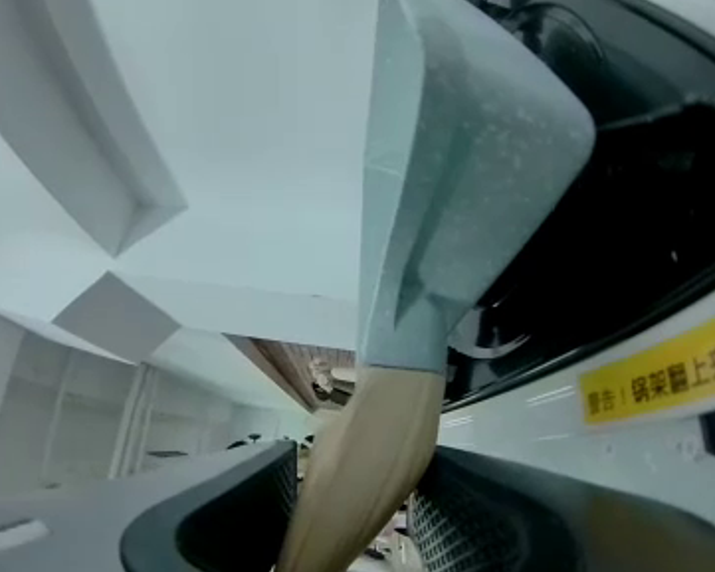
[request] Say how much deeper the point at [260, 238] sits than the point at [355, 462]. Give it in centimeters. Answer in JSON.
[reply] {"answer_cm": 54.8}
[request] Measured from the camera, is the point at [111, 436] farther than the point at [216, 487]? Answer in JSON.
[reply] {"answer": true}
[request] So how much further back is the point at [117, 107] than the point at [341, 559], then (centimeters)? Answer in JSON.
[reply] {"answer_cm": 33.4}
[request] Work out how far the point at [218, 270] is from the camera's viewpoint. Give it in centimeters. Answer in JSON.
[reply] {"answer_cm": 58.7}
